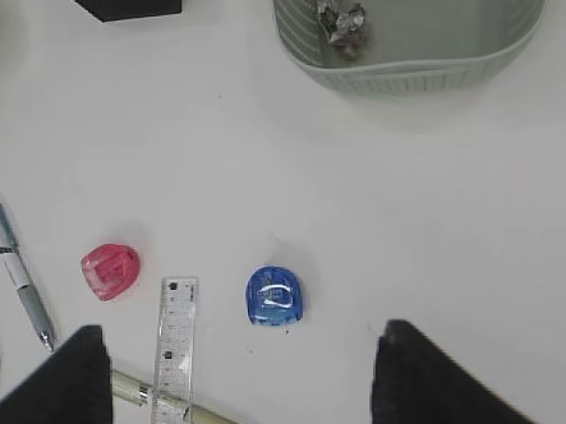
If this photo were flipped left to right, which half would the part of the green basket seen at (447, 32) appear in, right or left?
left
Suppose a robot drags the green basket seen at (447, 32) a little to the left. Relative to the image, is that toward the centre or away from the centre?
toward the centre
